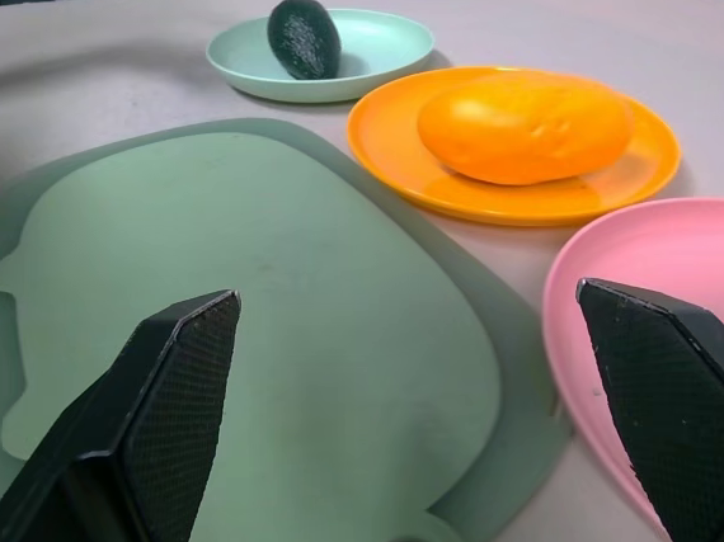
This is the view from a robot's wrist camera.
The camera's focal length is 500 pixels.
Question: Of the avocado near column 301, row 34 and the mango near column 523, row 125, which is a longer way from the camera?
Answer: That's the avocado.

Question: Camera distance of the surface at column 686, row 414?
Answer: I'd say 6.8 cm.

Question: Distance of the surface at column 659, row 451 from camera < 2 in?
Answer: No

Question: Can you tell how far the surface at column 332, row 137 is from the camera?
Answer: It's roughly 33.3 cm from the lens.

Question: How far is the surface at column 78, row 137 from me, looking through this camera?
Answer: Its depth is about 34.9 cm.

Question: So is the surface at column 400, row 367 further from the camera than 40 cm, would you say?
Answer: No

